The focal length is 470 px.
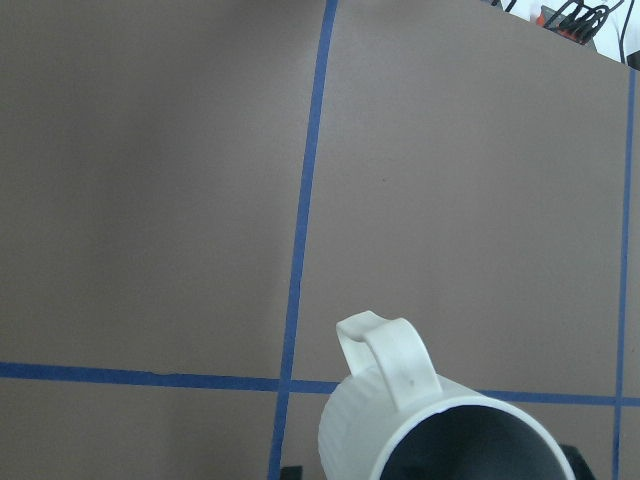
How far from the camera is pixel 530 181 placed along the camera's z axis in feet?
1.608

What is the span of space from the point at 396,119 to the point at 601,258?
0.292 m

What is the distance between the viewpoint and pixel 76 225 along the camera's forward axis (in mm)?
326

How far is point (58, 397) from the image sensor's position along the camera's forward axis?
31.3 centimetres

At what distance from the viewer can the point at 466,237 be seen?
453 millimetres

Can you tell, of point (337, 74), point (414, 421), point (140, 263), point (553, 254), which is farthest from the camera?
point (553, 254)

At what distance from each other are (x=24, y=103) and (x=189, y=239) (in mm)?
145

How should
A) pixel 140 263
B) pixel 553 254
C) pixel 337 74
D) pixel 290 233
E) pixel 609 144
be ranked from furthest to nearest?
pixel 609 144 → pixel 553 254 → pixel 337 74 → pixel 290 233 → pixel 140 263

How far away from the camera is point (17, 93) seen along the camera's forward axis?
1.046ft

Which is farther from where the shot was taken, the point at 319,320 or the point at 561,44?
the point at 561,44

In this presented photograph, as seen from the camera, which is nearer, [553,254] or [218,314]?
[218,314]

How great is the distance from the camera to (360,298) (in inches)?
15.93

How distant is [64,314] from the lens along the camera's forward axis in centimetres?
31.9

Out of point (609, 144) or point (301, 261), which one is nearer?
point (301, 261)

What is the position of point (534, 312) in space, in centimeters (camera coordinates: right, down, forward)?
(22.0, 7.2, 47.8)

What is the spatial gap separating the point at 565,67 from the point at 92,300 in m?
0.535

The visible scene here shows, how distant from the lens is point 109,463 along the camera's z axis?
321 millimetres

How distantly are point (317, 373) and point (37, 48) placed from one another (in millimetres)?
319

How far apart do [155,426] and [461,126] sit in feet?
1.245

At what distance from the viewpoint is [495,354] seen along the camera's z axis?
455 millimetres

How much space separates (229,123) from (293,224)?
0.096m

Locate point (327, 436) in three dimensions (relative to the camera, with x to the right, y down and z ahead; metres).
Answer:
(0.003, 0.081, 0.195)

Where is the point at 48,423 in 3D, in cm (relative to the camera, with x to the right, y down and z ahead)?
(-18.2, 12.1, 31.0)
